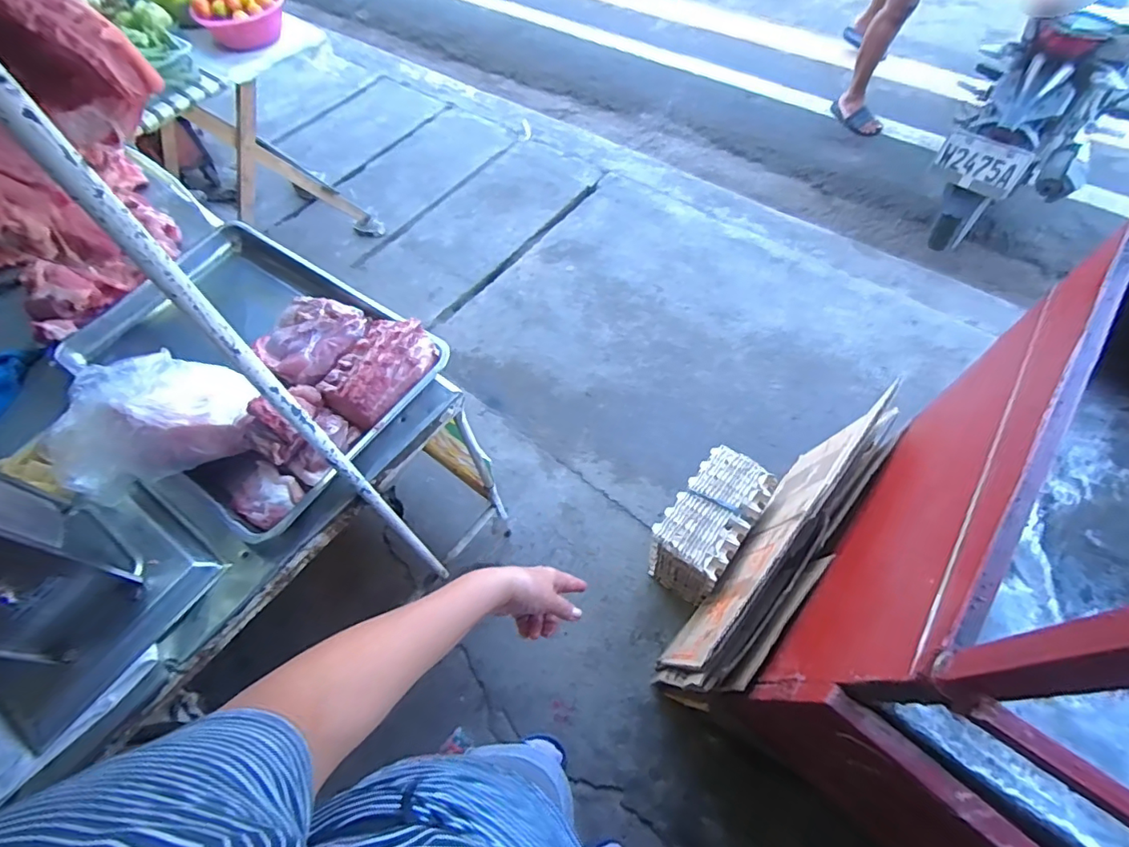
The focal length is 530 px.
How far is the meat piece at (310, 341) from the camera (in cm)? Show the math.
Endpoints: (356, 307), (284, 383)
Real size ≈ 16.9 cm
Size in the image = √((356 − 284)² + (383 − 307)²) = 105 px
Depth = focal length × real size / size in the image = 530 × 16.9 / 105 = 85.3 cm
